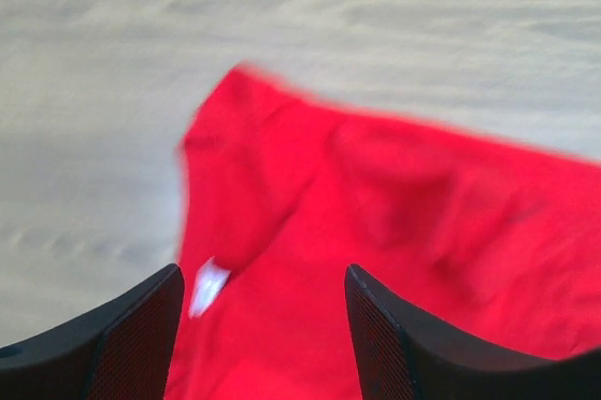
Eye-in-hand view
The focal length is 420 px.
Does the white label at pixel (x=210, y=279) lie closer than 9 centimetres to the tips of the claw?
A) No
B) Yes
A
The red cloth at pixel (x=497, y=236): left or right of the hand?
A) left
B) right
B
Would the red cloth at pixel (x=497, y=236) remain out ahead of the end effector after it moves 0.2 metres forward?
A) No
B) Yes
A
